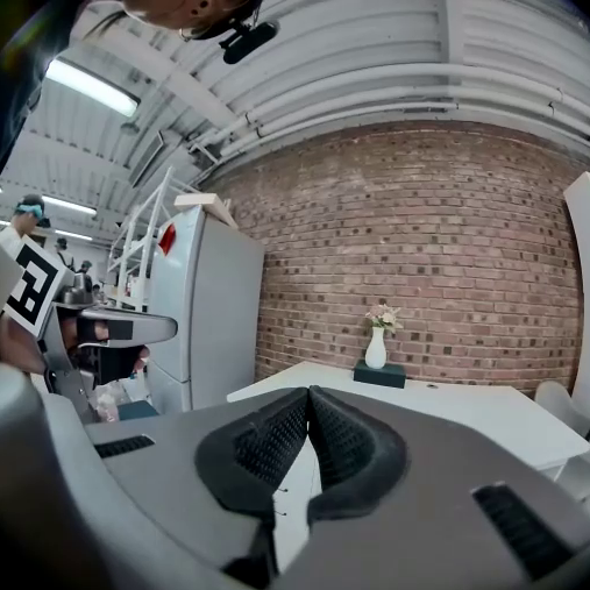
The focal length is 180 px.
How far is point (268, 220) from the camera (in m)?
1.369
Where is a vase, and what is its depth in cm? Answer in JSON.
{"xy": [376, 356], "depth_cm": 82.4}
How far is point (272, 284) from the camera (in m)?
1.282
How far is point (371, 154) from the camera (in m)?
1.052
